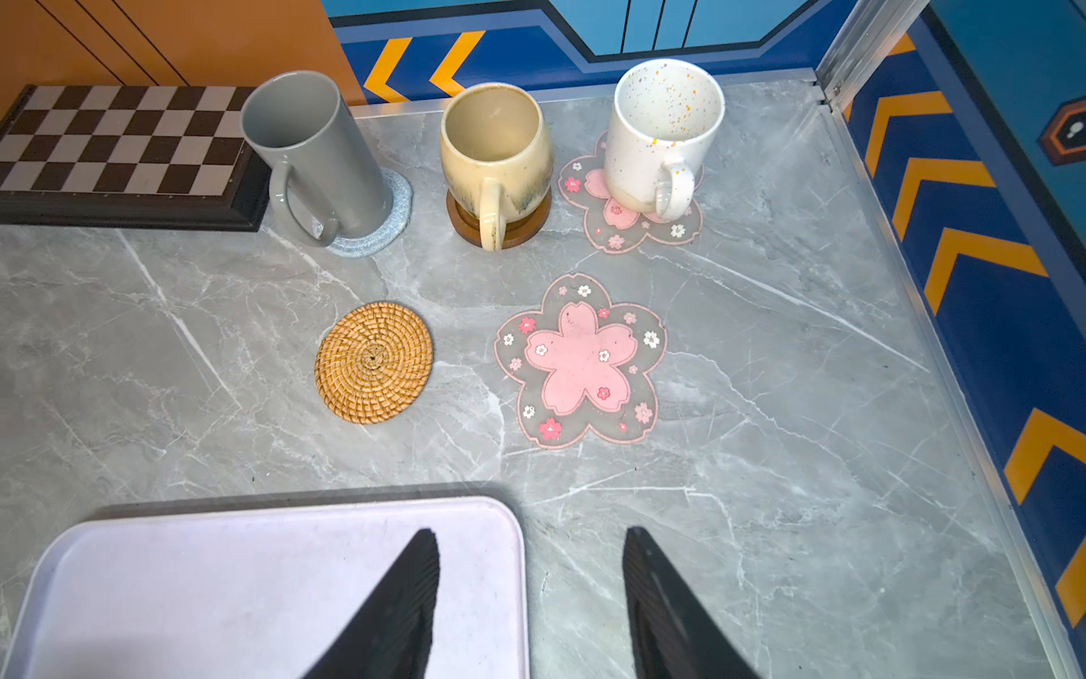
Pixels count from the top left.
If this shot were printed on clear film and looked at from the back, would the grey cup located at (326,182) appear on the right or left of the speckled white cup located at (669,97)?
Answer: right
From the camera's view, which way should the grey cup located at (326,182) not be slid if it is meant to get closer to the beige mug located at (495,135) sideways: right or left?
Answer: left
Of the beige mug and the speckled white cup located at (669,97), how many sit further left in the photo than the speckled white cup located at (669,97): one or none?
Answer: one
